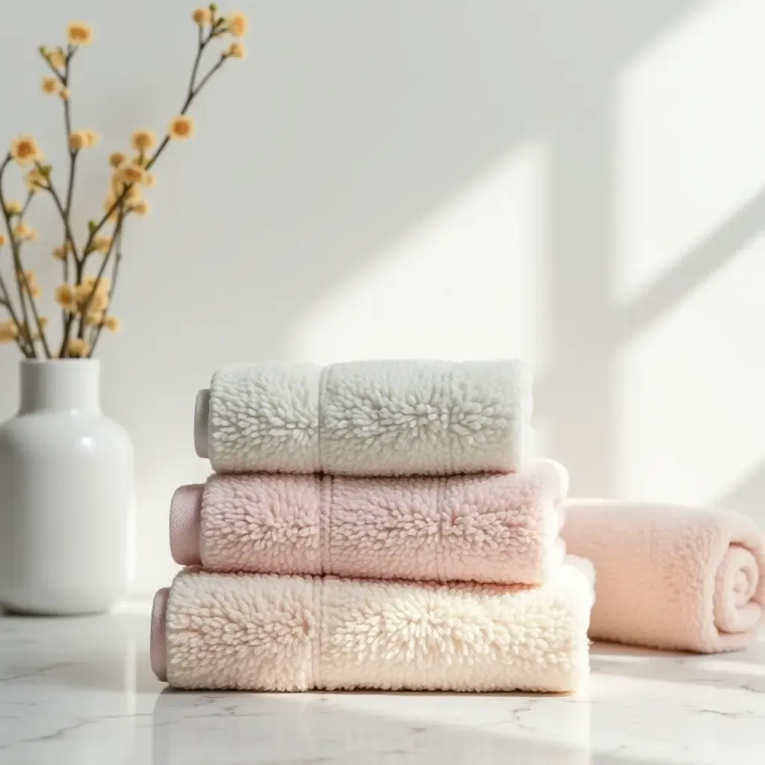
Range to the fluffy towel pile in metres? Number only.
1.13
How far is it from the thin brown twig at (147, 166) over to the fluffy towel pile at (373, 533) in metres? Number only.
0.42
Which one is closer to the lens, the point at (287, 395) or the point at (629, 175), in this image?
point at (287, 395)
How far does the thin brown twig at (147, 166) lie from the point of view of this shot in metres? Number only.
1.42
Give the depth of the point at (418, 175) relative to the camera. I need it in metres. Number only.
1.47
